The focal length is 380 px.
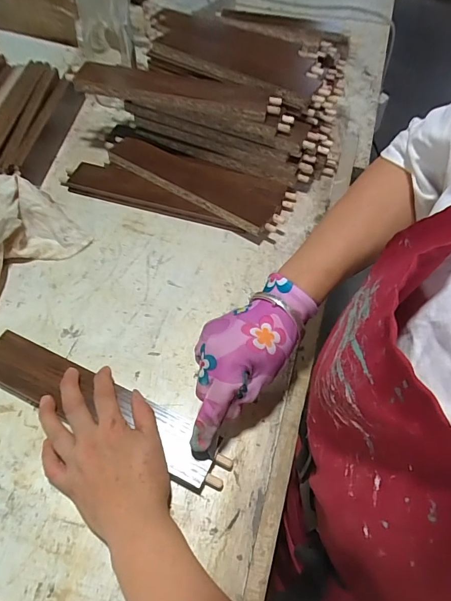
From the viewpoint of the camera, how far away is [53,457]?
0.32 metres

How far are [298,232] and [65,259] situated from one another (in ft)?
1.02

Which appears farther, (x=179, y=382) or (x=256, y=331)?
(x=179, y=382)

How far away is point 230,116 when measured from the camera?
0.53m

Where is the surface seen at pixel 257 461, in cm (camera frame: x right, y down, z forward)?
(3.1, 15.7, 35.3)

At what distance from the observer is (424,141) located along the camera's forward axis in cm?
32.2

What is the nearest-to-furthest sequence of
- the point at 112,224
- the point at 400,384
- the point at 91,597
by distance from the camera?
1. the point at 400,384
2. the point at 91,597
3. the point at 112,224

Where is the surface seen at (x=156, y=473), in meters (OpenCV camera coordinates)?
(-0.057, 0.145, 0.303)

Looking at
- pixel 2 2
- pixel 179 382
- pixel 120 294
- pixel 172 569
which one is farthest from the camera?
pixel 2 2

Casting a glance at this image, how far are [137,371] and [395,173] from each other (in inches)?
12.42

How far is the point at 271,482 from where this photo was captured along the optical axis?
346 millimetres

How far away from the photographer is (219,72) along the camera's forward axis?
1.904 ft

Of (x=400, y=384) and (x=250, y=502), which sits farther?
(x=250, y=502)

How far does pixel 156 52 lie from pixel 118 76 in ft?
0.36

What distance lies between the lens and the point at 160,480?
30.1 centimetres

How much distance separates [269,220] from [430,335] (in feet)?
1.13

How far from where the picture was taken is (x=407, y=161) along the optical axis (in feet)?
1.13

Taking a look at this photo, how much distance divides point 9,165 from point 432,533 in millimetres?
580

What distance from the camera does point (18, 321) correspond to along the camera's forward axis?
0.43m

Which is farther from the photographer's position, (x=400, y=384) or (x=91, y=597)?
(x=91, y=597)

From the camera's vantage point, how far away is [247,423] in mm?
376

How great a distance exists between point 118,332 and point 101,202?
22.1 centimetres

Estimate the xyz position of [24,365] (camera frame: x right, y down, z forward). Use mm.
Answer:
(-205, 68, 382)
